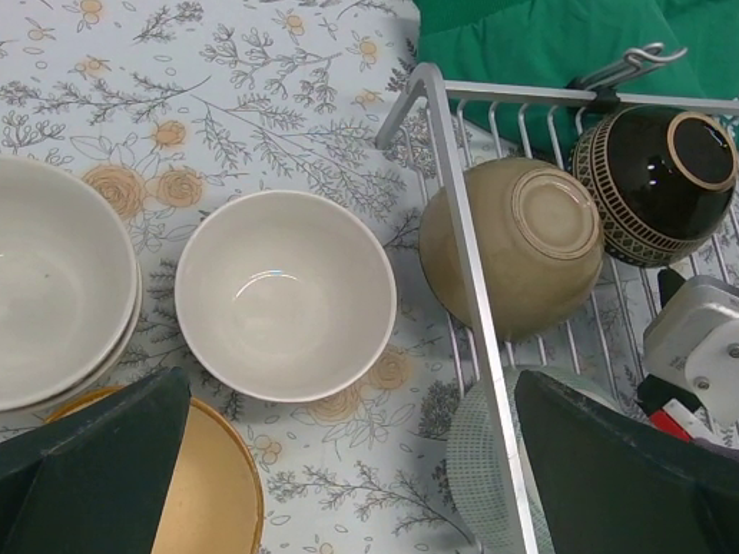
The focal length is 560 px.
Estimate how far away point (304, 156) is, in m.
0.386
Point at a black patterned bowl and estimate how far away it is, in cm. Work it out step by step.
Location: (656, 166)
Opposite edges: (631, 109), (694, 251)
Size in pixels = √((694 - 631)² + (251 - 109)²) = 155 px
Actual size ≈ 9.9 cm
Depth = focal length · actual size / size in pixels = 560 · 9.9 / 155 = 35.8 cm
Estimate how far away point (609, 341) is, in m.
0.411
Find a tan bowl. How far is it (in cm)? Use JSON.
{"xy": [211, 530], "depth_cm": 26.4}
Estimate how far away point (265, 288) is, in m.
0.342
